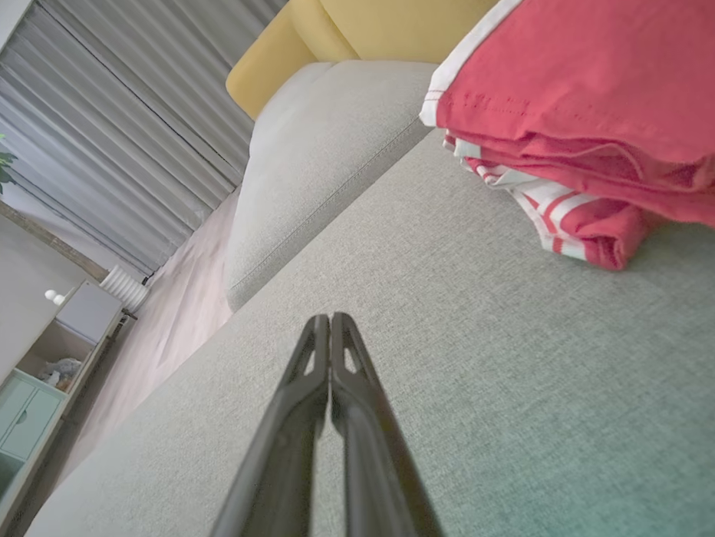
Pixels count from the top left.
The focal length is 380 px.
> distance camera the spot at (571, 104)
154 millimetres
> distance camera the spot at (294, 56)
2464 millimetres
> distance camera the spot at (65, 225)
3294 millimetres
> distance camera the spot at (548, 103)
162 millimetres
